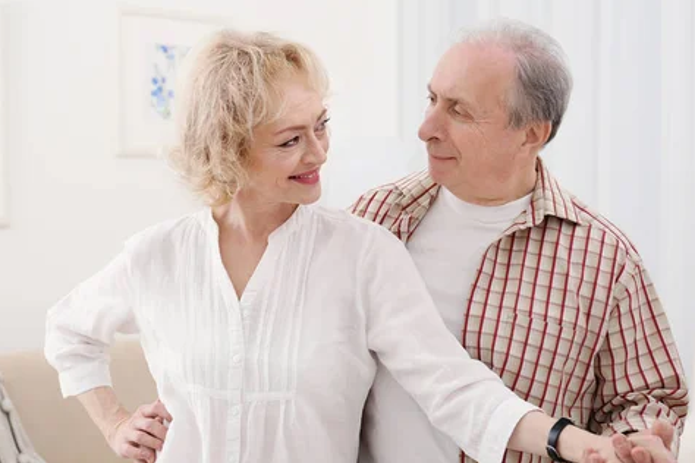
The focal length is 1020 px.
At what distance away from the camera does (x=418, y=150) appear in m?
4.44

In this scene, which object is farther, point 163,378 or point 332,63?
point 332,63

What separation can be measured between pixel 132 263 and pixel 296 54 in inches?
17.0

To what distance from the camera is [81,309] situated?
5.73 ft

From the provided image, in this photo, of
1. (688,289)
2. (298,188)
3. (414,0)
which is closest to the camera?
(298,188)

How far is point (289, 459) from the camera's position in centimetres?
149

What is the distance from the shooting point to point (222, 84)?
1.51 meters

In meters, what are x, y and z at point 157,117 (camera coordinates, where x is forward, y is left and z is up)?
(4.41, 0.82, 0.49)

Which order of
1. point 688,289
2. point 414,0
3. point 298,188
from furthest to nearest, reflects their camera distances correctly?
point 414,0 > point 688,289 > point 298,188

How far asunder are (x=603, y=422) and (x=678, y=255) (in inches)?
93.5

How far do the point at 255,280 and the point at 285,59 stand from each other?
0.34 metres

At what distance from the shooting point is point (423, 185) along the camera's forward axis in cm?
185

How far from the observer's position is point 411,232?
1.81 m

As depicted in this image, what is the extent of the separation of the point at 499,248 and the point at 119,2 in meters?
2.95

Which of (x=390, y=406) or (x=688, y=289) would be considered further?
(x=688, y=289)

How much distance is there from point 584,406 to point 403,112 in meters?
3.38

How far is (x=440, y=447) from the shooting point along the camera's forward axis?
169 cm

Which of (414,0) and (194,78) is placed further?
(414,0)

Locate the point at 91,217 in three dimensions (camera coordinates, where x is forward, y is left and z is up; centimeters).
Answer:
(421, 105, 6)

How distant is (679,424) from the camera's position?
167 centimetres

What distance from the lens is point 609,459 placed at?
4.24 feet

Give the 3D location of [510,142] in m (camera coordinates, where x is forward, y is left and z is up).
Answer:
(1.75, -0.28, 0.15)

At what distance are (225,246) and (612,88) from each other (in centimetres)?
276
